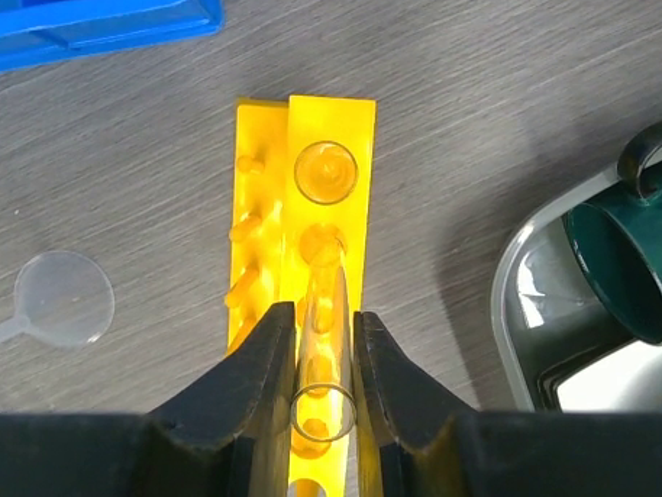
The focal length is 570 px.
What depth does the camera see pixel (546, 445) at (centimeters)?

3.3 cm.

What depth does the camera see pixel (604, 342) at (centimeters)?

34.7 cm.

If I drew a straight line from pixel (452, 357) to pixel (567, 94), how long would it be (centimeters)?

17.5 cm.

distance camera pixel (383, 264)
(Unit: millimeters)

353 mm.

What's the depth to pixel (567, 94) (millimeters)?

337 mm.

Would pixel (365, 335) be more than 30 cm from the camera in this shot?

No.

